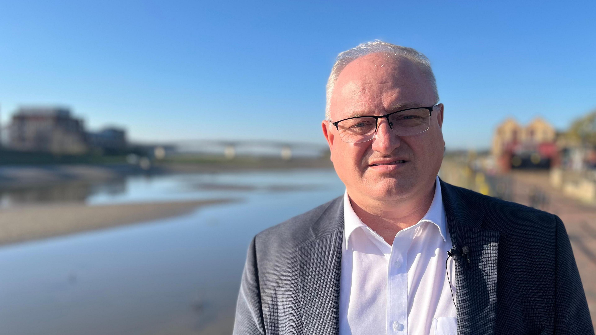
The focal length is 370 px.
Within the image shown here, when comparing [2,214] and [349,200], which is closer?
[349,200]

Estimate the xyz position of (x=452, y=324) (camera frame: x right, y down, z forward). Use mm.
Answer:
(638, 648, 1543)

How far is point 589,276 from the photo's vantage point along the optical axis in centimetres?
669

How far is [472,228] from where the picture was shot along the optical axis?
169 cm

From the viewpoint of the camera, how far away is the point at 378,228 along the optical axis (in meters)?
1.76

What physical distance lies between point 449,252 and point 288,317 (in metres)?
0.77

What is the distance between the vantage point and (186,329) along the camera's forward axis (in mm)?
6227

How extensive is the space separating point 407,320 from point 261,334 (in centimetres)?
67

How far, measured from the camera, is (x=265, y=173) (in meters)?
56.2

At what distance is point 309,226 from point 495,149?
68941 mm

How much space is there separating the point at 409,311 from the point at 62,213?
21429 millimetres

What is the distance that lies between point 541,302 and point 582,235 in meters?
10.3

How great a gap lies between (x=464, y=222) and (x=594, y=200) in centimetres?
1785

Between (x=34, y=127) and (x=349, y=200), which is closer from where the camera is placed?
(x=349, y=200)

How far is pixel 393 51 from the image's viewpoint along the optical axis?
5.54ft

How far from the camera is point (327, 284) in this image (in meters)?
1.68

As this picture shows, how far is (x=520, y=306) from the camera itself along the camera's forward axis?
5.07 feet

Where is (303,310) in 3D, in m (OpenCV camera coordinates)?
(0.03, 0.64, 1.68)

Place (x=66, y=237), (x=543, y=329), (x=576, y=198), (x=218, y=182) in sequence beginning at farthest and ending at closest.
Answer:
(x=218, y=182) → (x=576, y=198) → (x=66, y=237) → (x=543, y=329)

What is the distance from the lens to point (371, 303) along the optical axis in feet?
5.37

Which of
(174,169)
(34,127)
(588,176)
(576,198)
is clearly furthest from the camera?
(34,127)

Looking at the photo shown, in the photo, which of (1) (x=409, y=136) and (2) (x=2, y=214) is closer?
(1) (x=409, y=136)

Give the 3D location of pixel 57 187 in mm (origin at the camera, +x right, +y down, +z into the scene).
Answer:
(-22003, 1820, 34281)
